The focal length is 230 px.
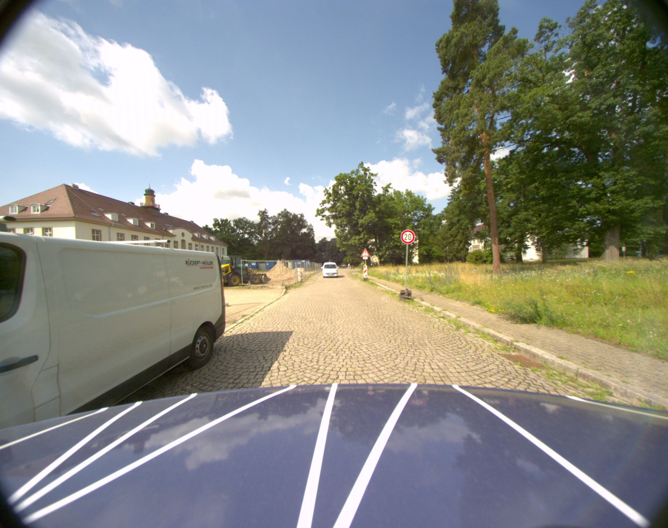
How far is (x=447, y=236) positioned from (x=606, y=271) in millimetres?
61092

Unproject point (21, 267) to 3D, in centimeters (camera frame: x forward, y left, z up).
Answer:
(171, 229, -1)

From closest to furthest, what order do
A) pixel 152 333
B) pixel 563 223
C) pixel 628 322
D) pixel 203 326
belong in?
pixel 152 333 < pixel 203 326 < pixel 628 322 < pixel 563 223

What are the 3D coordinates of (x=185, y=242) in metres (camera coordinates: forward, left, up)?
(60.77, 38.68, 6.27)

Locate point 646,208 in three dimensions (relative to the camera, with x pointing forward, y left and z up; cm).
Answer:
(2124, -2817, 527)

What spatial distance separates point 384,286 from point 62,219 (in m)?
47.7

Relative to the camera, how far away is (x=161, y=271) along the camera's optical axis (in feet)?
10.1

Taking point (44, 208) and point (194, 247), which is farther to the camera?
point (194, 247)

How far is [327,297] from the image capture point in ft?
38.8

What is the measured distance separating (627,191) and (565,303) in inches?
923

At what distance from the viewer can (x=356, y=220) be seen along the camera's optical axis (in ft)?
124

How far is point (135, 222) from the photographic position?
153 ft

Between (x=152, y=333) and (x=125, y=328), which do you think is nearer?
(x=125, y=328)

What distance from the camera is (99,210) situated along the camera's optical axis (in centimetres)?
4136

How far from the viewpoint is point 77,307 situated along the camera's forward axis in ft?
6.71

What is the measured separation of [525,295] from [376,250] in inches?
1184

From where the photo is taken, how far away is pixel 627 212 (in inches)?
900

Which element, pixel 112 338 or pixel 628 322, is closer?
pixel 112 338

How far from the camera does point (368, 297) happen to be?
40.0ft

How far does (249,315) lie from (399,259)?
1557 inches

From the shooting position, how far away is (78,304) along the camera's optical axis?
6.72ft

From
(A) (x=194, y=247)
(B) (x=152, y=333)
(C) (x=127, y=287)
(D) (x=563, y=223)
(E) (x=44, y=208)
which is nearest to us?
(C) (x=127, y=287)

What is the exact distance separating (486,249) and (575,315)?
160ft
